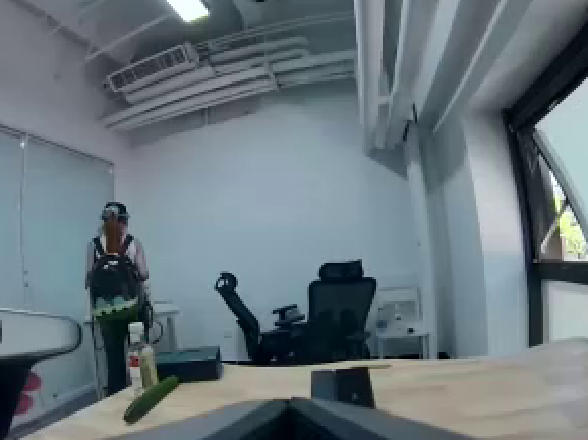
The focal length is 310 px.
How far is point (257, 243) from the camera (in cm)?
285.6
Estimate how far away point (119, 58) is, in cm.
266.7
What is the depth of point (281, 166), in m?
2.824
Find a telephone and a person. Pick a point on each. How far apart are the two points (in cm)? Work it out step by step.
Telephone: pixel (342, 388), depth ≈ 53.5 cm
Person: pixel (116, 273), depth ≈ 176.0 cm
Gap in the image plane ≈ 116.1 cm
Depth gap = 176.0 - 53.5 = 122.5 cm
Distance = √(gap in the image plane² + depth gap²) = √(116.1² + 122.5²) = 168.8 cm
